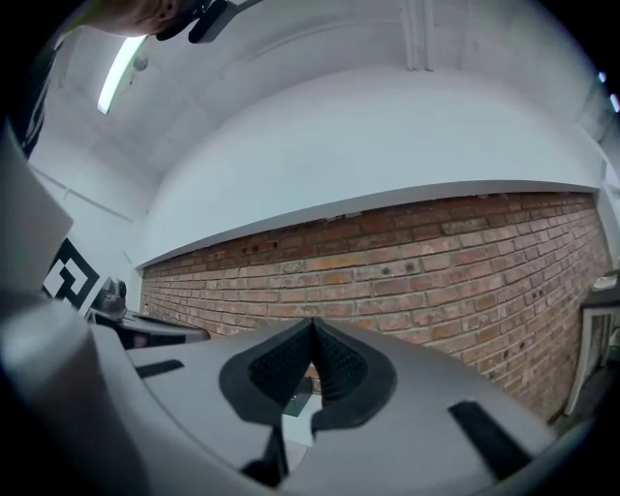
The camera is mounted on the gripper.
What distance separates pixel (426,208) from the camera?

48.7 centimetres, roughly.

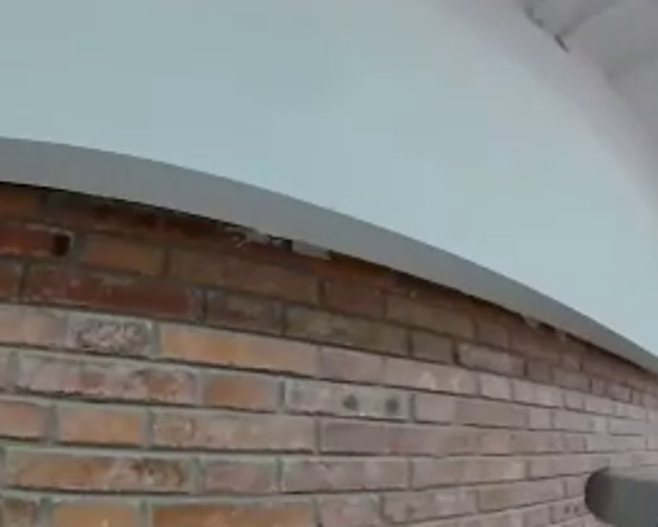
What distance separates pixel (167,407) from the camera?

44.7 centimetres, roughly.

